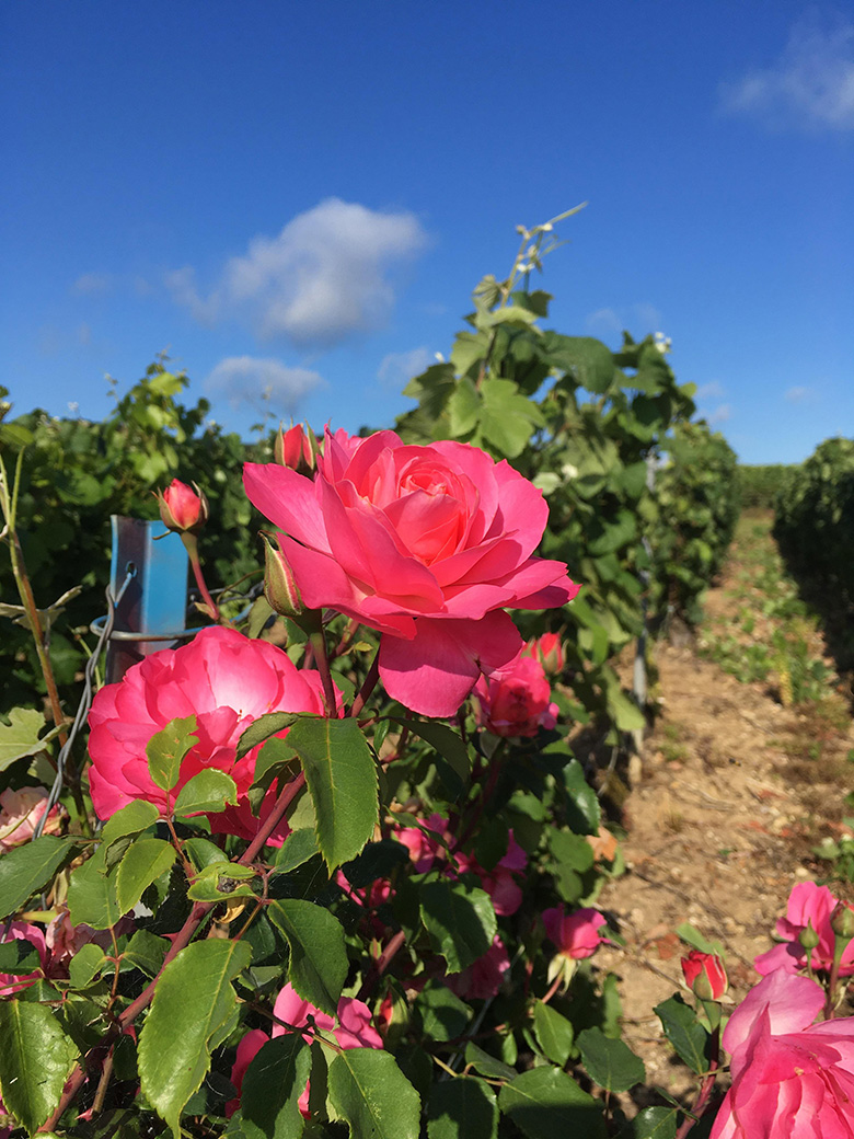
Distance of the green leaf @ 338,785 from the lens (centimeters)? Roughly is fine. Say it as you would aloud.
Twenty-five centimetres
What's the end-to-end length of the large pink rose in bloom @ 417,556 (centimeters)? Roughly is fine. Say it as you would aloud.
Ten centimetres
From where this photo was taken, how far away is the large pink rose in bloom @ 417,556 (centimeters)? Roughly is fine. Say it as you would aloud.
Twenty-seven centimetres
